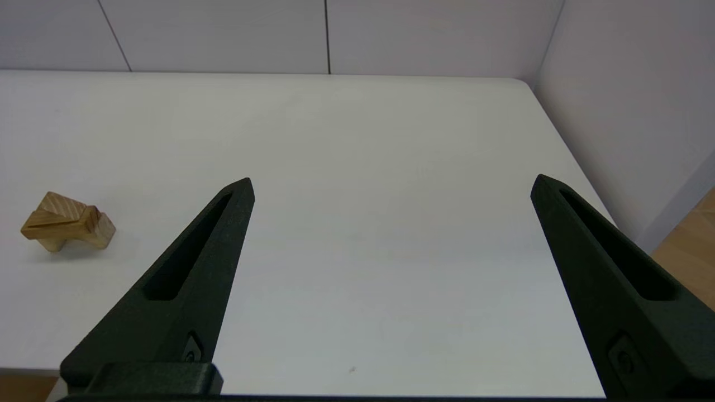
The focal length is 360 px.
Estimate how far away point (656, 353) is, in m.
0.07
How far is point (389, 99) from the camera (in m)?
0.63
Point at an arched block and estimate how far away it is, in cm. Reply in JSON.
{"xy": [53, 243], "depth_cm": 38.5}
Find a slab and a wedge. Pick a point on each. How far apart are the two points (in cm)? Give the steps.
Slab: at (84, 223), depth ≈ 37.6 cm
Wedge: at (56, 205), depth ≈ 38.1 cm
Offset across the image ≈ 3.8 cm
Depth offset = 38.1 − 37.6 = 0.5 cm
Distance = √(offset across the image² + depth offset²) = √(3.8² + 0.5²) = 3.8 cm
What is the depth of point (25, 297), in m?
0.35
